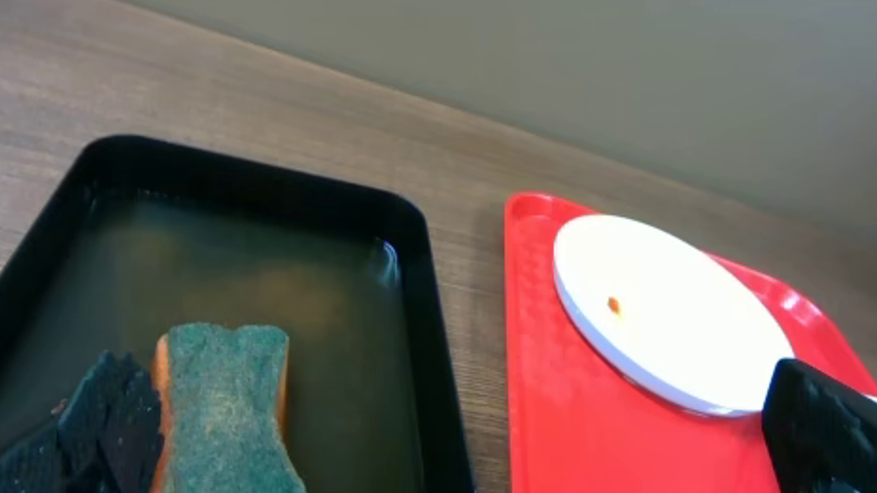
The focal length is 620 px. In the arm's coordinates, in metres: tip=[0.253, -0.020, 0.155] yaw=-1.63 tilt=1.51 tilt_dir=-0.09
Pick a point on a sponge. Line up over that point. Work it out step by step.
Sponge: at (225, 471)
Spot straight below the gripper: below the image
Offset right in the image ≈ -0.032 m
Offset up in the image ≈ 0.066 m
Image right, in the arm's axes = (cos(yaw), sin(yaw)) = (cos(-1.63), sin(-1.63)) = (-0.059, -0.998)
Image up, in the arm's axes = (-sin(yaw), cos(yaw)) = (0.998, -0.059)
Move = offset right × image right + offset up × image up = -0.032 × (-0.059, -0.998) + 0.066 × (0.998, -0.059) = (0.068, 0.028) m
New position = tip + move = (0.253, -0.020) + (0.068, 0.028) = (0.321, 0.008) m
Distance to move = √(0.068² + 0.028²) = 0.074 m
Lined up before the move (within 0.02 m)? 0.074 ≥ 0.02, so no
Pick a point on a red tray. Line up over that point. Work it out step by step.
Red tray: at (617, 456)
Spot straight below the gripper: below the image
Offset right in the image ≈ 0.155 m
Offset up in the image ≈ 0.139 m
Image right, in the arm's axes = (cos(yaw), sin(yaw)) = (cos(-1.63), sin(-1.63)) = (-0.059, -0.998)
Image up, in the arm's axes = (-sin(yaw), cos(yaw)) = (0.998, -0.059)
Move = offset right × image right + offset up × image up = 0.155 × (-0.059, -0.998) + 0.139 × (0.998, -0.059) = (0.130, -0.163) m
New position = tip + move = (0.253, -0.020) + (0.130, -0.163) = (0.383, -0.183) m
Distance to move = √(0.130² + (-0.163)²) = 0.208 m
Lined up before the move (within 0.02 m)? 0.208 ≥ 0.02, so no
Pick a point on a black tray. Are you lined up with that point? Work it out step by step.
Black tray: at (184, 233)
Spot straight below the gripper: below the image
Offset right in the image ≈ -0.097 m
Offset up in the image ≈ 0.210 m
Image right, in the arm's axes = (cos(yaw), sin(yaw)) = (cos(-1.63), sin(-1.63)) = (-0.059, -0.998)
Image up, in the arm's axes = (-sin(yaw), cos(yaw)) = (0.998, -0.059)
Move = offset right × image right + offset up × image up = -0.097 × (-0.059, -0.998) + 0.210 × (0.998, -0.059) = (0.215, 0.084) m
New position = tip + move = (0.253, -0.020) + (0.215, 0.084) = (0.468, 0.064) m
Distance to move = √(0.215² + 0.084²) = 0.231 m
Lined up (within 0.02 m)? 0.231 ≥ 0.02, so no
